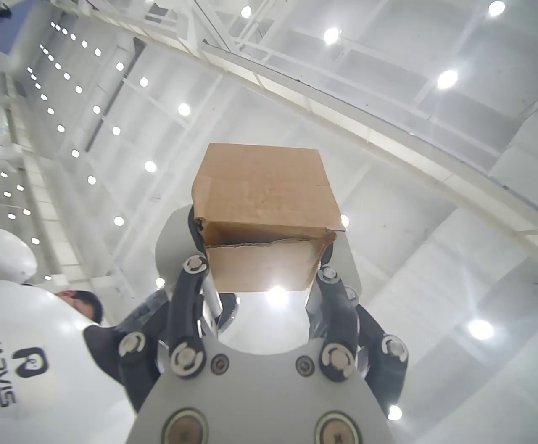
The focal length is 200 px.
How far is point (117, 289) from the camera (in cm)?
667.0
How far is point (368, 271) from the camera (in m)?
3.99
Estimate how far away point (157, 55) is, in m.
6.28
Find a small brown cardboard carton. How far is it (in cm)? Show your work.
Location: (267, 213)
Edge pixels: (195, 218), (340, 214)
Span in the image = √((340 − 195)² + (218 − 214)²) = 145 px
Physical span ≈ 7.1 cm
Depth = focal length × physical span / span in the image = 200 × 7.1 / 145 = 9.8 cm
